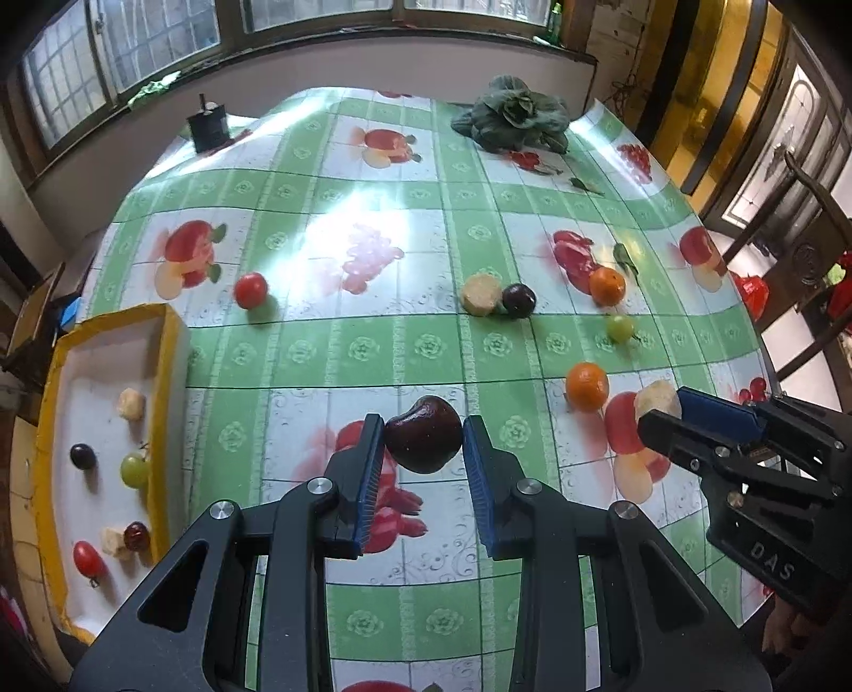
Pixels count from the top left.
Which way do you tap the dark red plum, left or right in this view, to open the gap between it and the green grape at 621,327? left
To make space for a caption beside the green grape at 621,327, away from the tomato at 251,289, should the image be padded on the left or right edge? right
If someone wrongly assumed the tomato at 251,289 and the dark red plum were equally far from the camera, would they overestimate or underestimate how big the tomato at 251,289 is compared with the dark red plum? underestimate
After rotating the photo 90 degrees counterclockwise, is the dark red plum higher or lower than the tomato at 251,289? higher
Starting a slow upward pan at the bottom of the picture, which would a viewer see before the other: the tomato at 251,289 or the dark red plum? the dark red plum
